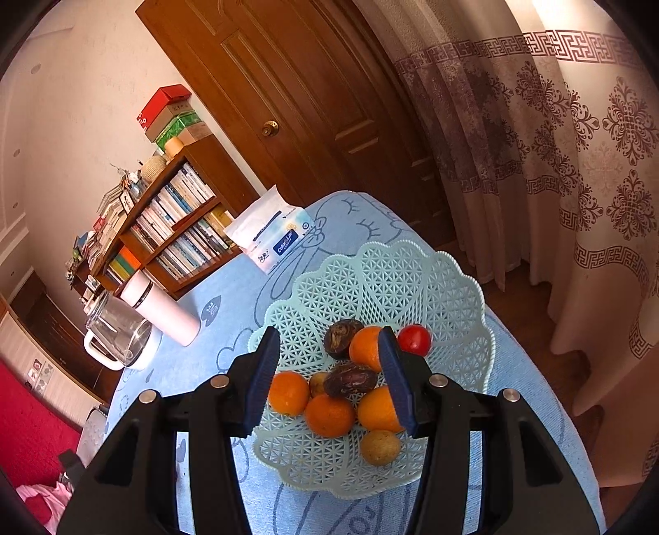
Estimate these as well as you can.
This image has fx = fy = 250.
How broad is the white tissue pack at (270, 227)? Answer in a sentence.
In reality, the white tissue pack at (270, 227) is 118 millimeters wide.
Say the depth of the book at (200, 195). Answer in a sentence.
In this image, the depth of the book at (200, 195) is roughly 1028 millimeters.
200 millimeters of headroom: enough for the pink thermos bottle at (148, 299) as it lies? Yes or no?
yes
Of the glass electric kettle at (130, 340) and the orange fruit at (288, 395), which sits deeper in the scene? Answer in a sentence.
Depth comparison of the glass electric kettle at (130, 340) and the orange fruit at (288, 395): the farther is the glass electric kettle.
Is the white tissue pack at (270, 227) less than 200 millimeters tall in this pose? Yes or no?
yes
